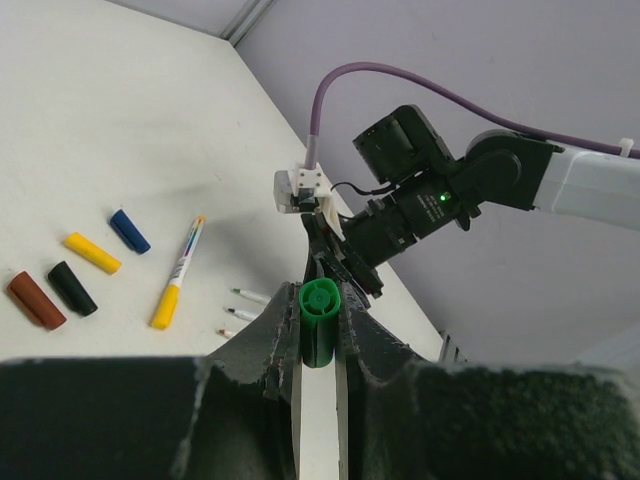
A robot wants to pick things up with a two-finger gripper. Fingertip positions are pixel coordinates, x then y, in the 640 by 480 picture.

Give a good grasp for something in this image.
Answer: [[41, 254], [101, 329]]

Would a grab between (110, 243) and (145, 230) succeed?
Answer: Yes

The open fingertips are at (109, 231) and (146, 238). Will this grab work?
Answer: No

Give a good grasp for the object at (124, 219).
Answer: [[114, 242], [141, 228]]

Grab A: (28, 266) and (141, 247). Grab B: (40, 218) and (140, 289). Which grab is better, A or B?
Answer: B

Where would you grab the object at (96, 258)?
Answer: [[34, 222], [142, 285]]

